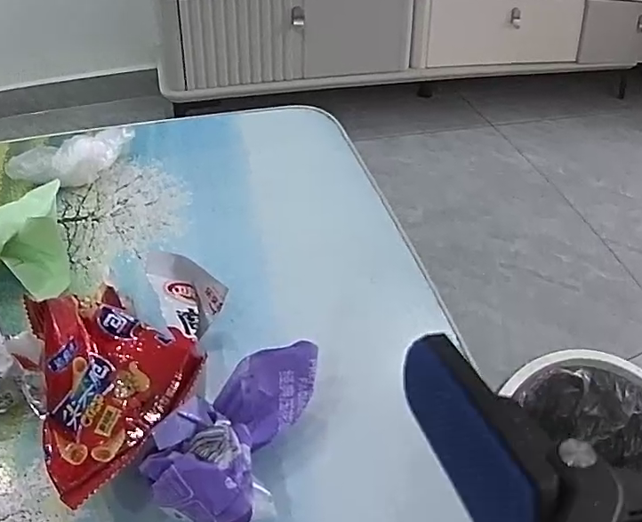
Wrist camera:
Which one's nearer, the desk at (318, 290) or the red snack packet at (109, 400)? the red snack packet
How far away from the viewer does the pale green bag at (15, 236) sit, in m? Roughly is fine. 0.28m
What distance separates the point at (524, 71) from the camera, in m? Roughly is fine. 1.47m
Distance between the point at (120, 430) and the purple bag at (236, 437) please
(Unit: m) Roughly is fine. 0.05m
